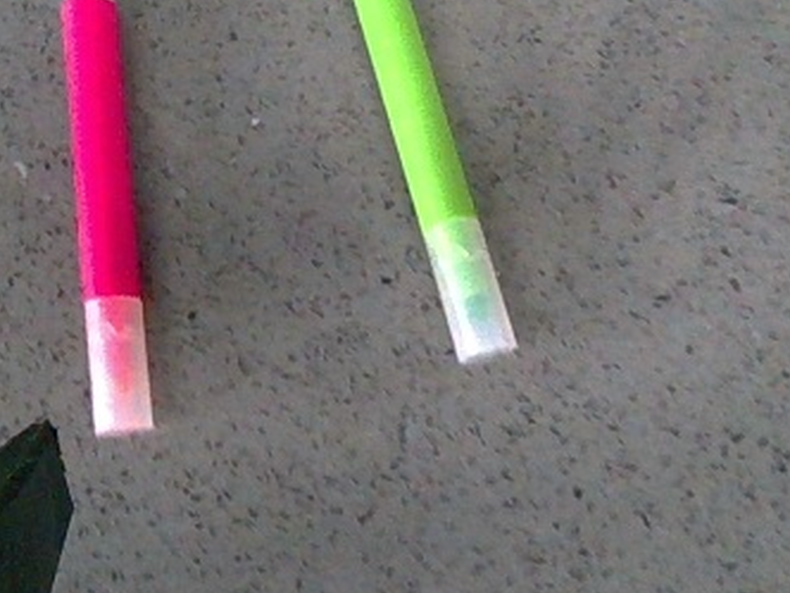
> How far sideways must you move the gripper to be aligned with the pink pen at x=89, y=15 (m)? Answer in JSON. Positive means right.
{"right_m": -0.089}
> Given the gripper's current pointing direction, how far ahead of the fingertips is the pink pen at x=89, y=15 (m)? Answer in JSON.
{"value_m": 0.197}
